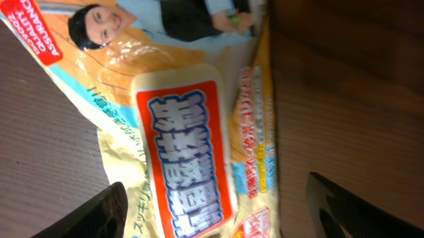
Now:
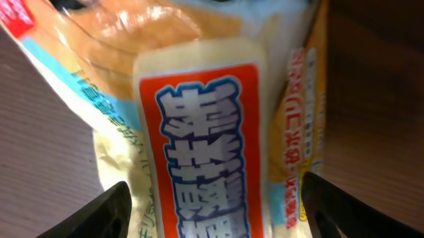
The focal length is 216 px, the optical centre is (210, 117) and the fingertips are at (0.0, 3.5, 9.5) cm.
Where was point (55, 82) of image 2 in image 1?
[73, 96]
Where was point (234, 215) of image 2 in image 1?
[207, 185]
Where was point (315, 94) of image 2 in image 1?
[262, 98]
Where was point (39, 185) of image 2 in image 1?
[49, 177]
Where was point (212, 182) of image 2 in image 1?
[189, 161]
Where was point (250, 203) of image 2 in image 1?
[218, 176]
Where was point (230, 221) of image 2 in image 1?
[204, 190]
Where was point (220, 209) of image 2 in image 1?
[196, 181]
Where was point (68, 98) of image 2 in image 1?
[83, 107]
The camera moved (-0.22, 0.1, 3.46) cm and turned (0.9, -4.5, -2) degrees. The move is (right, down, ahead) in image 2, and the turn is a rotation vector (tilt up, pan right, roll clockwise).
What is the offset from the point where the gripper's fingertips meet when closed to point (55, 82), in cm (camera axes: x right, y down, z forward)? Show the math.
In image 1: (73, 96)
Lens distortion: small
Corrected for the turn = (73, 96) rotated by (-0.9, 4.5, 2) degrees = (97, 96)
Shift in x = 97 − 55 = 42 px
Pixels from centre = 97 − 210 = -113 px
Depth = (focal length × move right − pixels from centre × move ahead) / shift = (216 × (-0.22) − (-113) × 3.46) / 42 = (-47.52 − (-390.98)) / 42 = 343.46 / 42 = 8.2 cm
Right of the camera = (x − centre x) × depth / focal length = (55 − 210) × 8.2 / 216 = -5.9 cm
Down from the camera = (y − centre y) × depth / focal length = (82 − 117) × 8.2 / 216 = -1.3 cm
Offset = (right, down, depth) − fingertips = (-5.9, -1.3, 8.2) − (0.0, 3.5, 9.5) = (-5.9, -4.8, -1.3) cm
Is that point where the fingertips would close? no
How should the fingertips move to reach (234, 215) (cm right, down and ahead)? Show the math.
In image 1: (207, 185)
Lens distortion: small
Corrected for the turn = (207, 185) rotated by (-0.9, 4.5, 2) degrees = (222, 189)
Shift in y = 189 − 215 = -26 px
Pixels from centre = 189 − 117 = 72 px
Depth = (focal length × move down − pixels from centre × move ahead) / shift = (216 × 0.1 − 72 × 3.46) / (-26) = (21.6 − 249.12) / (-26) = -227.52 / (-26) = 8.8 cm
Right of the camera = (x − centre x) × depth / focal length = (234 − 210) × 8.8 / 216 = 1.0 cm
Down from the camera = (y − centre y) × depth / focal length = (215 − 117) × 8.8 / 216 = 4.0 cm
Offset = (right, down, depth) − fingertips = (1.0, 4.0, 8.8) − (0.0, 3.5, 9.5) = (1.0, 0.5, -0.7) cm
Is that point where the fingertips would close? yes
